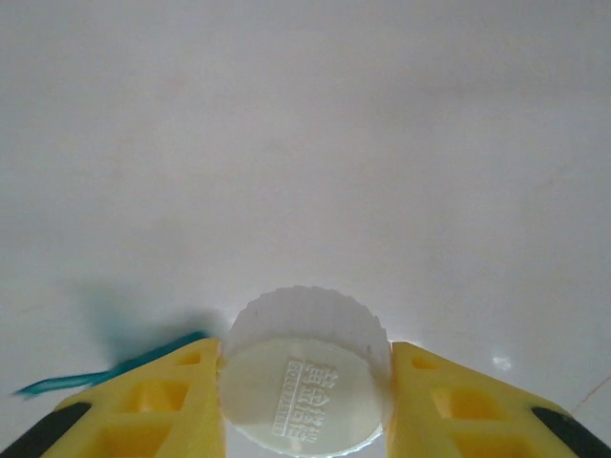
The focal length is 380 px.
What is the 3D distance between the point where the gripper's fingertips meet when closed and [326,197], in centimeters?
10.4

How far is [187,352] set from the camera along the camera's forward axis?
83 mm

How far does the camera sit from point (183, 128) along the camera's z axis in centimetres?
19.2

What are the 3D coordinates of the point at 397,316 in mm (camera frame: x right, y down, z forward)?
(48, 45, 192)

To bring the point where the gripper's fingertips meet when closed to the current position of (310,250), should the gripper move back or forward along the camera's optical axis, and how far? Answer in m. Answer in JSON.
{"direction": "forward", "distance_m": 0.100}

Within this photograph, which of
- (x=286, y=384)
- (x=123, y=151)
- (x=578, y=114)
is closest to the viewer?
(x=286, y=384)

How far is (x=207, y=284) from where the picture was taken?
215 mm

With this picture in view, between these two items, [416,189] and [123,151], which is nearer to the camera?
[416,189]

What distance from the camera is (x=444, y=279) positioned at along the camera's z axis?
0.181 meters

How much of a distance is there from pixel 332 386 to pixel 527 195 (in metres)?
0.133

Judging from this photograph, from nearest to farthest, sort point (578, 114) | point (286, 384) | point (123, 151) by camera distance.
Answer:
point (286, 384) → point (578, 114) → point (123, 151)

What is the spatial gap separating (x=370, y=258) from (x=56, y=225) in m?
0.192

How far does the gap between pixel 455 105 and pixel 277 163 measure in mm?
85

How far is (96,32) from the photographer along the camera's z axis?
0.189 metres

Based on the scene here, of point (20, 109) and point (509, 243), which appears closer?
point (509, 243)

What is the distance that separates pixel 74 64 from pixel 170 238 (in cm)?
10.5

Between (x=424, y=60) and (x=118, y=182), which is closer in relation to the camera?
(x=424, y=60)

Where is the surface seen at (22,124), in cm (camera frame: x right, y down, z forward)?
(-16.3, -6.1, 21.6)

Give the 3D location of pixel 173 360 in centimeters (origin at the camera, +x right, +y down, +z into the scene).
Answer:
(-2.8, 2.8, 8.0)

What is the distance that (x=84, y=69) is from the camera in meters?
0.197

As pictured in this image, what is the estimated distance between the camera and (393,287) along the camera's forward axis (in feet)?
0.619

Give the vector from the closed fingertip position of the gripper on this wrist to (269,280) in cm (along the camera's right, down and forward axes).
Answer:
(-2.0, -0.6, 11.1)

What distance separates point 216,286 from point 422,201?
12.1 centimetres

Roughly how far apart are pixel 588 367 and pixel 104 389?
20.6 cm

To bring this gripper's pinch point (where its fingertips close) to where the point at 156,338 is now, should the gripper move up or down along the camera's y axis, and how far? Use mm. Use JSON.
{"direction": "down", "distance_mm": 35}

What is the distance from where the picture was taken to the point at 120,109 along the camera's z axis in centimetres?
19.8

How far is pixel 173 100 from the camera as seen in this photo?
0.190m
